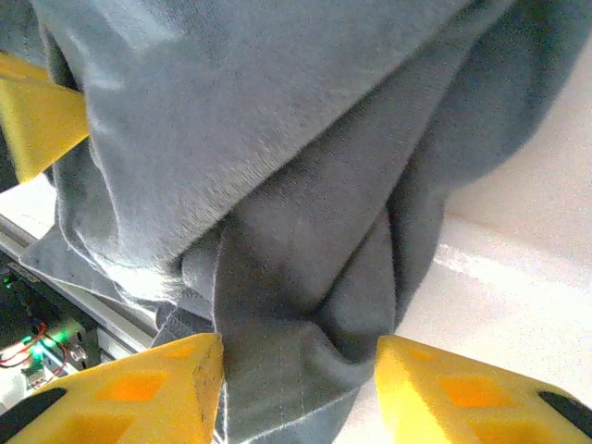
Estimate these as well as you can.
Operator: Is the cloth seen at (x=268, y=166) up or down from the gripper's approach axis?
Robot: Move the gripper up.
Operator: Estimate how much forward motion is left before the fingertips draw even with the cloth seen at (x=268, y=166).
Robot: Estimated 0.019 metres.
